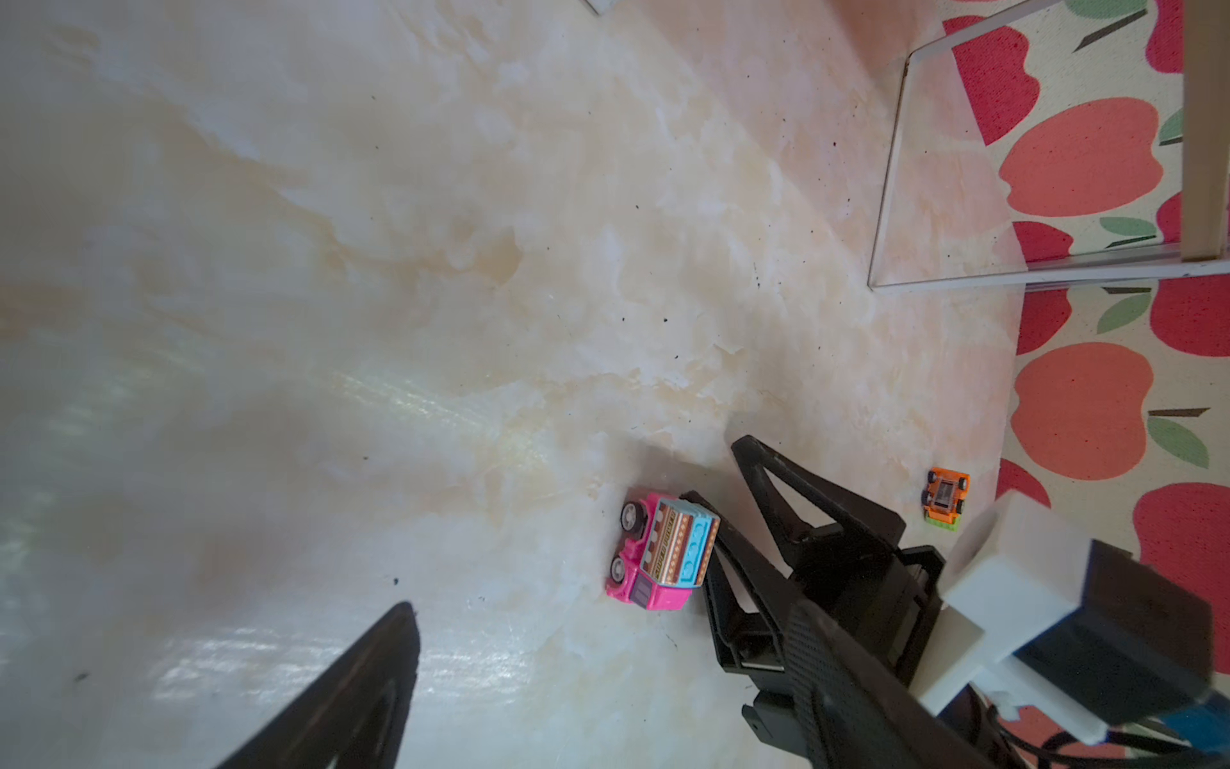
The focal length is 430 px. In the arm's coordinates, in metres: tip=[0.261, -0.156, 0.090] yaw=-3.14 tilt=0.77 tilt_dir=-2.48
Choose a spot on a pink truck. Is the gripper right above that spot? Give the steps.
Pink truck: at (660, 564)
Spot straight below the gripper: (476, 519)
Error right in the picture ≈ 0.069 m
Error up in the picture ≈ -0.026 m
Picture right, in the arm's axes = (cos(yaw), sin(yaw)) = (cos(-3.14), sin(-3.14)) = (-1.000, -0.002)
Picture up, in the arm's axes = (-sin(yaw), cos(yaw)) = (0.002, -1.000)
Move = error right × picture right + error up × picture up = 0.069 × (-1.000, -0.002) + (-0.026) × (0.002, -1.000) = (-0.069, 0.026) m
Goal = tip + move = (0.261, -0.156) + (-0.069, 0.026) = (0.192, -0.130) m
Distance to move = √((-0.069)² + 0.026²) = 0.074 m
Lined up (within 0.02 m)? 0.074 ≥ 0.02, so no
